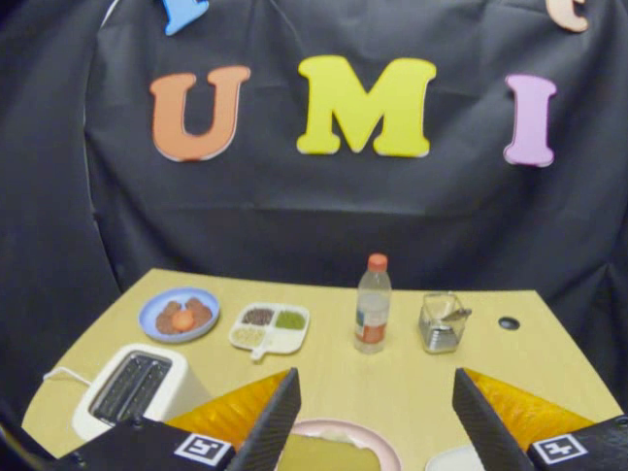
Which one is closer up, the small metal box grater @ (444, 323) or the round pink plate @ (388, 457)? round pink plate
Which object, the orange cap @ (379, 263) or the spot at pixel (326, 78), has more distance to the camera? spot at pixel (326, 78)
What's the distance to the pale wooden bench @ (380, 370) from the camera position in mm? 525
